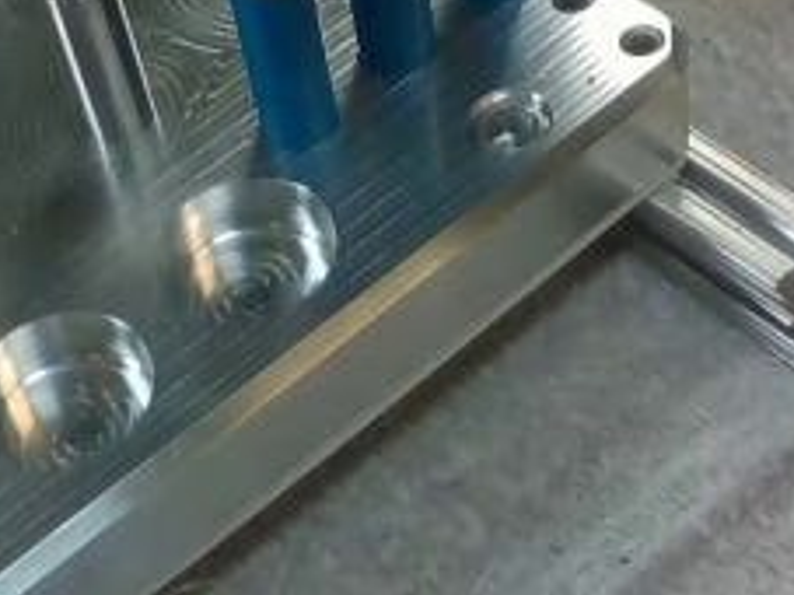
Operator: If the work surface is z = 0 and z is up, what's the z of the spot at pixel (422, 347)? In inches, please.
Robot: roughly 1.3 inches
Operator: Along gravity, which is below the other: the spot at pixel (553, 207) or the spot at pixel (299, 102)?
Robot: the spot at pixel (553, 207)
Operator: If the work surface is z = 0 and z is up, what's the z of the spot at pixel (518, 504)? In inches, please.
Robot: roughly 0.0 inches
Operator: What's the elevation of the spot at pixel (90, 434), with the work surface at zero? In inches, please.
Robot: roughly 2.1 inches
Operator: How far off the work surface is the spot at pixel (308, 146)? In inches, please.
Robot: roughly 2.2 inches
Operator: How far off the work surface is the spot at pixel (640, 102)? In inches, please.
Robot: roughly 2.0 inches
